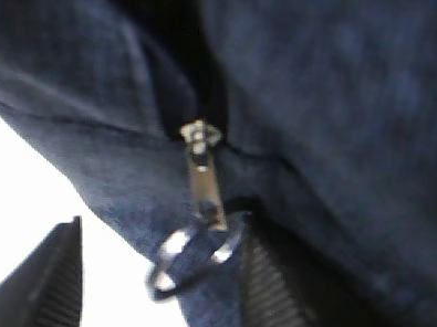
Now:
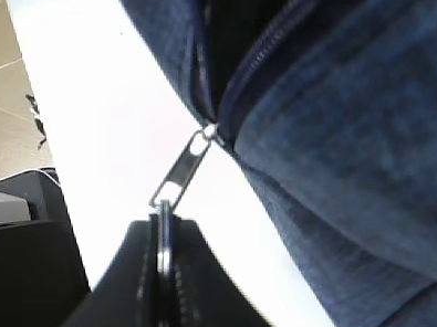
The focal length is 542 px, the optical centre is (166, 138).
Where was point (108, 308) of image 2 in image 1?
on the gripper
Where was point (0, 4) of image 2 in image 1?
out of view
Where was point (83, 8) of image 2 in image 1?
out of view
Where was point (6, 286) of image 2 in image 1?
out of view
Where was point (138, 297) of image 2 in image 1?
on the gripper
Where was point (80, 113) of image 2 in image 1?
out of view
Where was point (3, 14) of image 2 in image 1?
out of view
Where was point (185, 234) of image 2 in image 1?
on the gripper
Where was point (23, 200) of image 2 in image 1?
out of view
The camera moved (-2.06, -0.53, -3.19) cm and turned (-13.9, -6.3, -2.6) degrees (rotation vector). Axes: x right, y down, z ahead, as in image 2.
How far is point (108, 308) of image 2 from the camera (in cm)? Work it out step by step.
In image 1: it moves with the camera, so can't triangulate
Depth: about 8.1 cm
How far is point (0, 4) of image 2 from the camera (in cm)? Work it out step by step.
In image 1: out of view, so can't triangulate
Depth: about 116.5 cm
